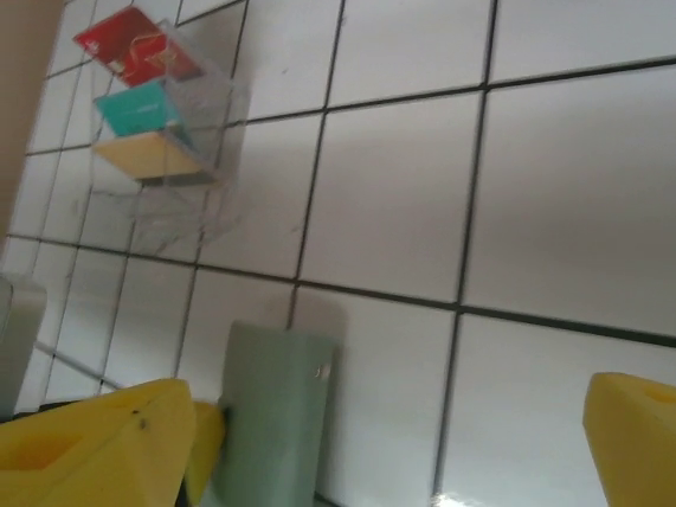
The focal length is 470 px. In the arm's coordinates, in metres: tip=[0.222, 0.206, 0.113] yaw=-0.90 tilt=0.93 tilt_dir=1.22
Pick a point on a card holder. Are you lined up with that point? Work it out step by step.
Card holder: at (272, 412)
Where the gripper would land if lowered straight down: (548, 382)
Error right in the picture ≈ -0.123 m
Error up in the picture ≈ -0.013 m
Picture right, in the arm's axes = (cos(yaw), sin(yaw)) = (cos(-0.90), sin(-0.90)) = (0.622, -0.783)
Picture up, in the arm's axes = (-sin(yaw), cos(yaw)) = (0.783, 0.622)
Move = error right · picture right + error up · picture up = -0.123 · (0.622, -0.783) + (-0.013) · (0.783, 0.622) = (-0.087, 0.088) m
New position = tip + move = (0.222, 0.206) + (-0.087, 0.088) = (0.135, 0.294) m
Distance to move = √((-0.087)² + 0.088²) = 0.124 m
Lined up (within 0.02 m)? 0.124 ≥ 0.02, so no
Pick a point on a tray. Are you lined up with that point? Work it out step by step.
Tray: at (166, 116)
Where the gripper would land if lowered straight down: (548, 382)
Error right in the picture ≈ -0.195 m
Error up in the picture ≈ 0.155 m
Picture right, in the arm's axes = (cos(yaw), sin(yaw)) = (cos(-0.90), sin(-0.90)) = (0.622, -0.783)
Picture up, in the arm's axes = (-sin(yaw), cos(yaw)) = (0.783, 0.622)
Move = error right · picture right + error up · picture up = -0.195 · (0.622, -0.783) + 0.155 · (0.783, 0.622) = (0.000, 0.249) m
New position = tip + move = (0.222, 0.206) + (0.000, 0.249) = (0.222, 0.455) m
Distance to move = √(0.000² + 0.249²) = 0.249 m
Lined up (within 0.02 m)? 0.249 ≥ 0.02, so no
